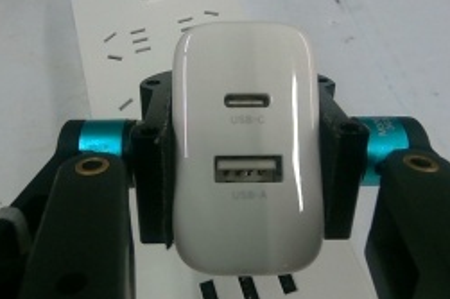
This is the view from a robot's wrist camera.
The white USB charger measures 0.034 meters across.
Measured along its longest side, the white USB charger is about 0.062 meters.
In camera coordinates, the white USB charger has a depth of 0.094 meters.
